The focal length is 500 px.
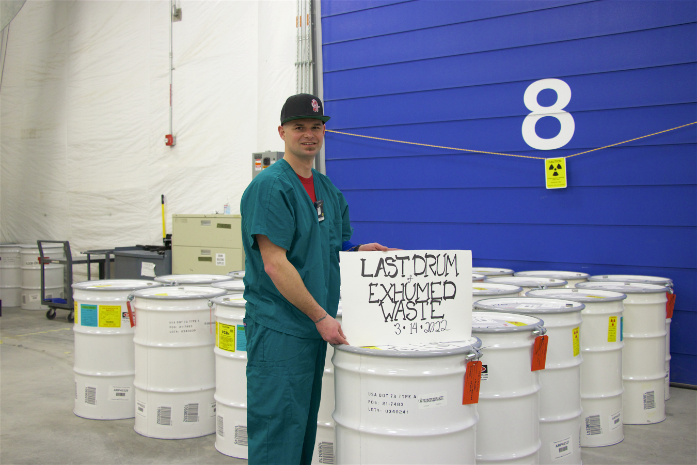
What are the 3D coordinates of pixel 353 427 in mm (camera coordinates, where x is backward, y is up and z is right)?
(-1565, -606, 17)

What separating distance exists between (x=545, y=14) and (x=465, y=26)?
2.03 feet

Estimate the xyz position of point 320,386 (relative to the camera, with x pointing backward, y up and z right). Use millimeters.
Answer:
(-1771, -541, -97)

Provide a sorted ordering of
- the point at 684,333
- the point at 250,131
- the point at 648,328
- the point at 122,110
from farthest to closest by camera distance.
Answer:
the point at 122,110, the point at 250,131, the point at 684,333, the point at 648,328

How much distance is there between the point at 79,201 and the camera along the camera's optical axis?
7.14 metres

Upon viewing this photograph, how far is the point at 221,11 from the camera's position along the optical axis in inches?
231

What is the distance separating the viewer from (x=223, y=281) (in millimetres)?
3375

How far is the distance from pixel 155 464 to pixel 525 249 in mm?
3004

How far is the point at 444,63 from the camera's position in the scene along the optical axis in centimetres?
428

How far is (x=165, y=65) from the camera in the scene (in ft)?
21.0

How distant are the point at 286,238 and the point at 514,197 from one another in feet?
9.51

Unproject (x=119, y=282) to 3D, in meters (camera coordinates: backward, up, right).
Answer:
(-3.33, -0.33, -1.52)

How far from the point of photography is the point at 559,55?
3.84 meters

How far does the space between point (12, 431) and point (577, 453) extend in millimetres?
3009

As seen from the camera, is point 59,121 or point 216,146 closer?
point 216,146

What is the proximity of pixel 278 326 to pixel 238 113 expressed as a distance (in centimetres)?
462

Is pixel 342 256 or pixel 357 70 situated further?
pixel 357 70

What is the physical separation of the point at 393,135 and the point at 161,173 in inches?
133

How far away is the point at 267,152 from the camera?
16.1 ft

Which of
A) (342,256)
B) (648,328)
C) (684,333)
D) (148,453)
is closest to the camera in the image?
(342,256)

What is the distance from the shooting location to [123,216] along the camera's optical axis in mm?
6754

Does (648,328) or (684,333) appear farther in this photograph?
(684,333)

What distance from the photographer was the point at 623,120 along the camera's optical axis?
145 inches
